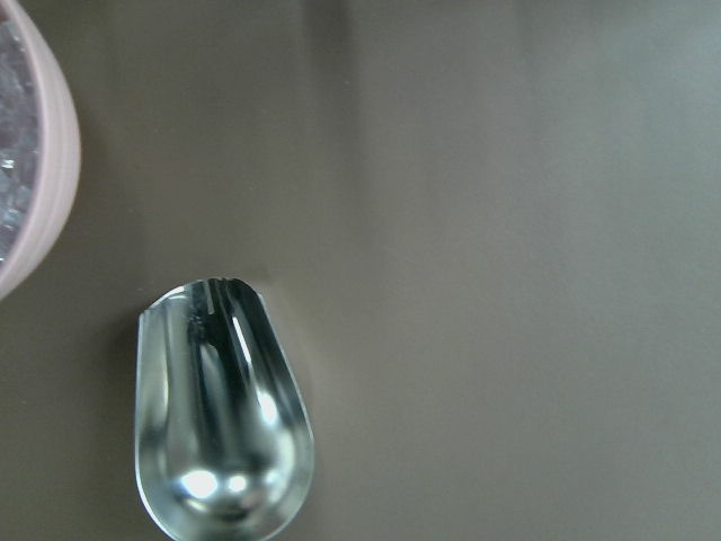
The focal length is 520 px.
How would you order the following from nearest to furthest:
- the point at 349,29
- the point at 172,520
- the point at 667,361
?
the point at 172,520 → the point at 349,29 → the point at 667,361

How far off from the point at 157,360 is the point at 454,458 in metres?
0.186

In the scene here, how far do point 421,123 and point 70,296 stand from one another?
229mm

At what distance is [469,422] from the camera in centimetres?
31.9

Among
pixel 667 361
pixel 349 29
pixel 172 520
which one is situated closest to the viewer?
pixel 172 520

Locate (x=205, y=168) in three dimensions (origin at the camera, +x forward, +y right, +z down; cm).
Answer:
(30.1, -9.0, -5.8)

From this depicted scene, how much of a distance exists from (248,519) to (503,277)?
0.652ft

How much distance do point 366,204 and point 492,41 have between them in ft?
0.387

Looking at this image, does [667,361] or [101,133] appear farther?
[667,361]

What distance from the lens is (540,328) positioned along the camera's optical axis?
0.315 meters

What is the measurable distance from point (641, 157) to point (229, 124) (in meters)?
0.242

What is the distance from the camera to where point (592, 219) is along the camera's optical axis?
310 millimetres

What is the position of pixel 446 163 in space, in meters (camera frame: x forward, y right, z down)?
(0.305, 0.050, -0.061)

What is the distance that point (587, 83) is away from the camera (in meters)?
0.302

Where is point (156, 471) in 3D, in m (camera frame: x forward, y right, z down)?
(0.281, -0.111, 0.110)

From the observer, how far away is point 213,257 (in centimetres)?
30.6

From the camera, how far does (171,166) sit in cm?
30.0

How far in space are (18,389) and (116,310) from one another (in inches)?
3.02

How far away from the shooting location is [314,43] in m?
0.296

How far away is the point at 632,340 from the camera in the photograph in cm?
31.7

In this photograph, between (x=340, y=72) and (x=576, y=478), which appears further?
(x=576, y=478)

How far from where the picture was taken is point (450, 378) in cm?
31.6
